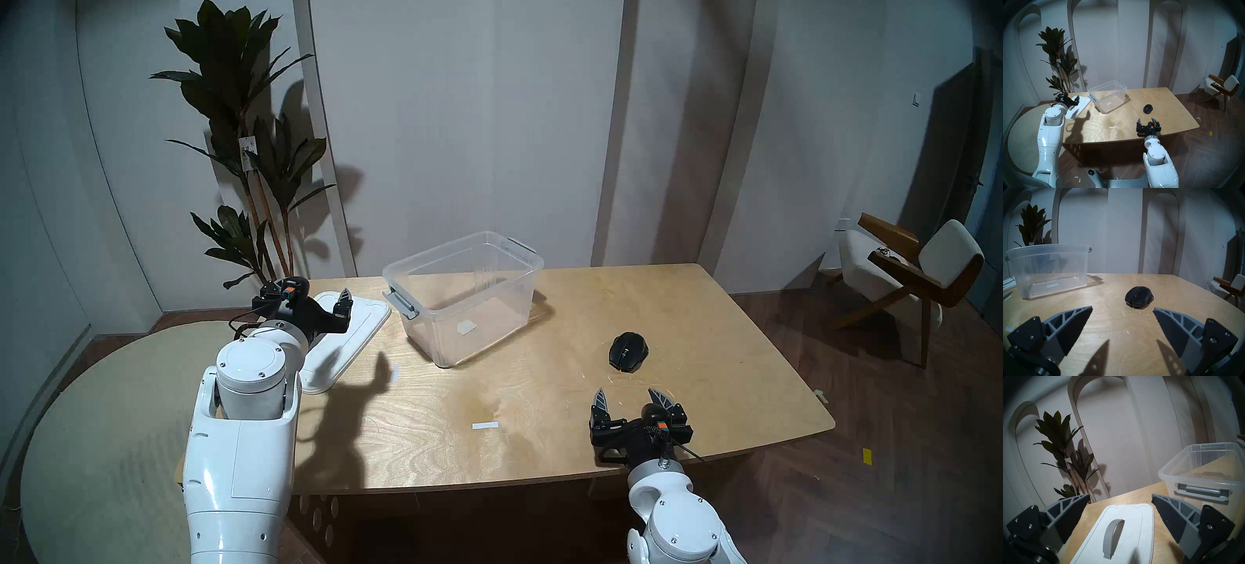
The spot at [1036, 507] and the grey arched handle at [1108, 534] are 24cm apart.
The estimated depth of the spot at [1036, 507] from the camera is 5cm.
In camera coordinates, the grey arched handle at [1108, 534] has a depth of 23cm.
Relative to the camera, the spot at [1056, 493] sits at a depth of 150cm.
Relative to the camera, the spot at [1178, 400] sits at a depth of 128cm.
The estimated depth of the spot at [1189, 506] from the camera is 7cm.
